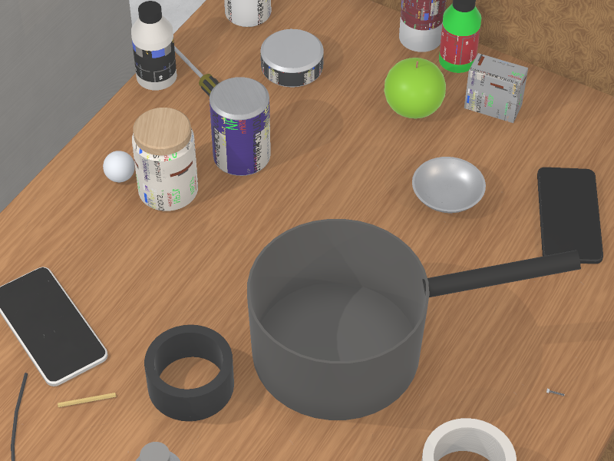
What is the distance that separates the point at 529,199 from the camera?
5.956 feet

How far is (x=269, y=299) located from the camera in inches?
66.29

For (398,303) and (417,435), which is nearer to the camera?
(417,435)

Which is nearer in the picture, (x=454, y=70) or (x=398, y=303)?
(x=398, y=303)

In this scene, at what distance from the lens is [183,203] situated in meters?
1.79

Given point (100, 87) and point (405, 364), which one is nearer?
point (405, 364)

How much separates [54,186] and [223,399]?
0.40 metres

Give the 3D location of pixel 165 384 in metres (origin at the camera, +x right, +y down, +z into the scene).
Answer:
(-0.155, 0.168, 1.576)

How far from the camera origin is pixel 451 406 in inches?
63.65

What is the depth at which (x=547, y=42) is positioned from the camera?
1930 mm

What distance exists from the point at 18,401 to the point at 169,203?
31.9cm

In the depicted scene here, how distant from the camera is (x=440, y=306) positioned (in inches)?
67.17

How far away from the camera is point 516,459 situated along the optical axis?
5.164 feet

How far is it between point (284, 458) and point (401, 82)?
54.1 cm

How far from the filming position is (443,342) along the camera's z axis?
1673mm

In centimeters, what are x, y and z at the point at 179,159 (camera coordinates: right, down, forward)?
(-15.2, -8.5, 173.0)

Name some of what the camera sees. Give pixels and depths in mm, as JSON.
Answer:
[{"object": "jar", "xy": [165, 159], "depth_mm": 1722}, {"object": "pot", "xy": [352, 313], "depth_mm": 1694}]

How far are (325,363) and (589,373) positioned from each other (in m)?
0.33
